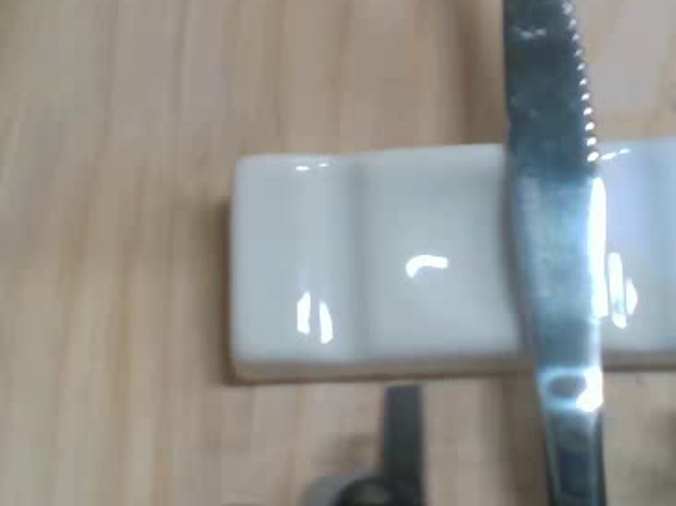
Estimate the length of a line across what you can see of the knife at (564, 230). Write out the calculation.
Physical size: about 1.8 cm
Opposite edges: (513, 234), (605, 228)
Size in the image = sqrt((605 - 513)^2 + (234 - 228)^2) = 92 px
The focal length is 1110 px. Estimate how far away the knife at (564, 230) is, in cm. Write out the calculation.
Distance from the camera = focal length * physical size / size in the image = 1110 * 1.8 / 92 = 21.7 cm
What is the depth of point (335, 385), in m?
0.228
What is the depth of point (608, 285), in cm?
21.5
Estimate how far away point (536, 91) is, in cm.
22.3
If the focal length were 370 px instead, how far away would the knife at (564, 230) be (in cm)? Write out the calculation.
Distance from the camera = focal length * physical size / size in the image = 370 * 1.8 / 92 = 7.2 cm
